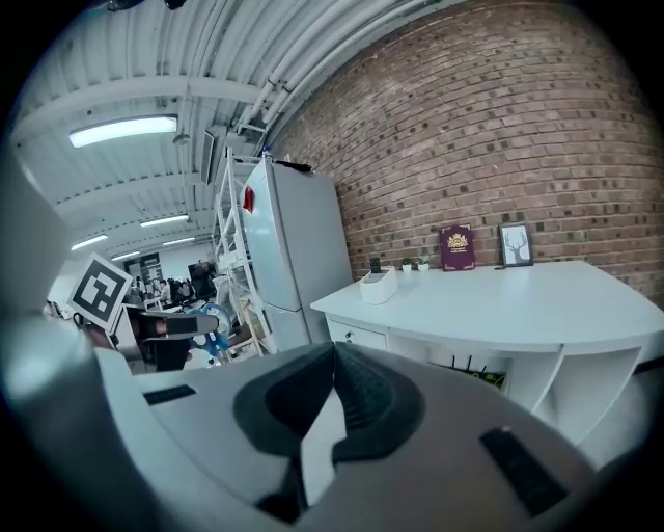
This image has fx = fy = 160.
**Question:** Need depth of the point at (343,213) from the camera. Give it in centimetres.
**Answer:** It's 121.7 centimetres away.

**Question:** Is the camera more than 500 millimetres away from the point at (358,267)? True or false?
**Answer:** true

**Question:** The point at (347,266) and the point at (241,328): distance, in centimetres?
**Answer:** They're about 129.2 centimetres apart.

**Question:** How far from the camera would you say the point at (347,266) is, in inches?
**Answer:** Somewhere near 46.1 inches.

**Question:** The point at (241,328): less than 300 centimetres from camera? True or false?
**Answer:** true

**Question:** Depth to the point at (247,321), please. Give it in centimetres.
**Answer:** About 118.3 centimetres.

